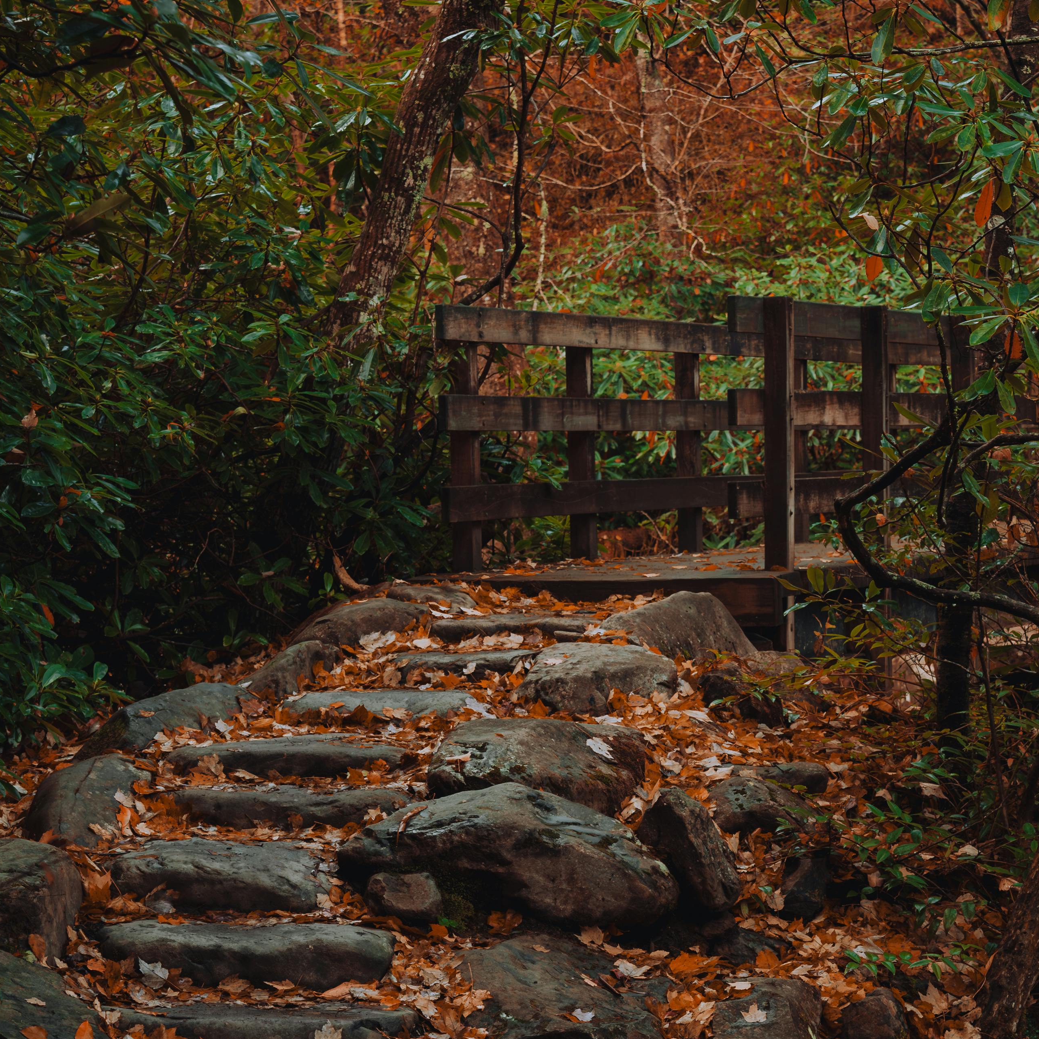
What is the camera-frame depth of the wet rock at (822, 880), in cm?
620.3
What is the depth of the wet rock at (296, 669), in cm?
703.9
